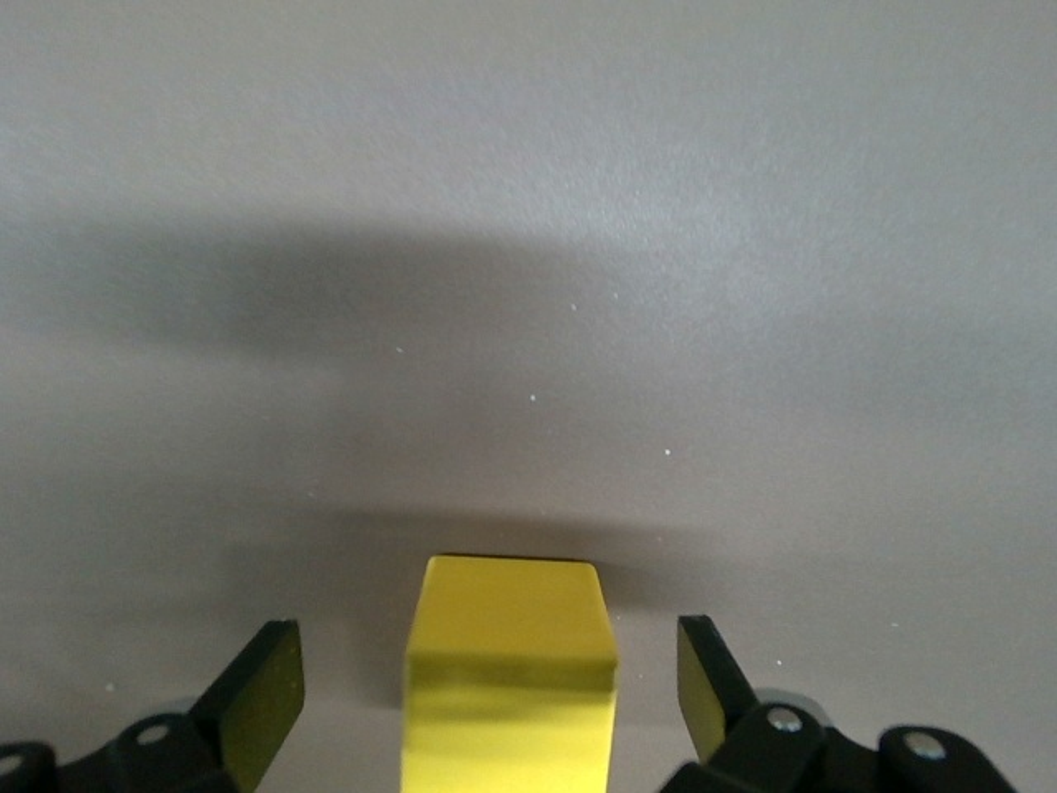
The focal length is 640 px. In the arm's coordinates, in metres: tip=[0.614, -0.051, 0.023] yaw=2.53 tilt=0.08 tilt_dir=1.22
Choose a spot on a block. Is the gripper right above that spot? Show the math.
Block: at (514, 668)
Spot straight below the gripper: (490, 631)
Offset right in the image: about 0.006 m
Offset up in the image: about 0.002 m
Image right, in the arm's axes = (cos(yaw), sin(yaw)) = (cos(2.53), sin(2.53)) = (-0.819, 0.574)
Image up, in the arm's axes = (-sin(yaw), cos(yaw)) = (-0.574, -0.819)
Move = offset right * image right + offset up * image up = 0.006 * (-0.819, 0.574) + 0.002 * (-0.574, -0.819) = (-0.006, 0.002) m
Target = tip + move = (0.614, -0.051) + (-0.006, 0.002) = (0.608, -0.049) m
Length of the move = sqrt((-0.006)^2 + 0.002^2) = 0.006 m
Lined up (within 0.02 m)? 0.006 < 0.02, so yes
